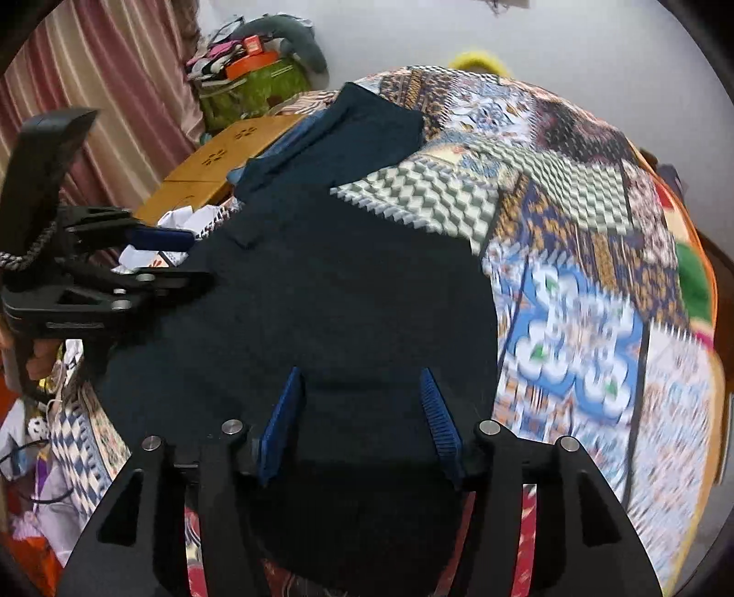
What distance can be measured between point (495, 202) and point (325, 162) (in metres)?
0.282

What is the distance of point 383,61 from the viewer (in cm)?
109.8

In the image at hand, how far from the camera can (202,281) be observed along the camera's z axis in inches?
6.42

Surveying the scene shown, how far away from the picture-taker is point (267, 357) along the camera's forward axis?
0.144 m

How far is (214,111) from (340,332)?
6.157 feet

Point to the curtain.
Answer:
(115, 69)

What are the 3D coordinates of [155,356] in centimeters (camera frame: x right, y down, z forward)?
(-13.0, 3.4, 14.5)

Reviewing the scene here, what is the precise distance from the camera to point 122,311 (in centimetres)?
11.2

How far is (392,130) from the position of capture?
17.32 inches

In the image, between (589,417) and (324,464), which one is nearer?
(324,464)

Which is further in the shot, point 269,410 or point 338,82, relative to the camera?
point 338,82

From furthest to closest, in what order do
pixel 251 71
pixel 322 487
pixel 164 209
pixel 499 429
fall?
pixel 251 71 > pixel 164 209 > pixel 322 487 > pixel 499 429

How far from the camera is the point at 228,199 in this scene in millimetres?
578

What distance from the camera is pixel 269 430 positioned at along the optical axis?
7.4 cm

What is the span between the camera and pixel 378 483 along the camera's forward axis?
10.6 cm

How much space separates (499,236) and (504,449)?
0.244m

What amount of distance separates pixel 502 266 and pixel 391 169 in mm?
171

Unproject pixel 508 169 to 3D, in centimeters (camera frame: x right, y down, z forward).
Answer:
(18.0, -16.1, 27.9)
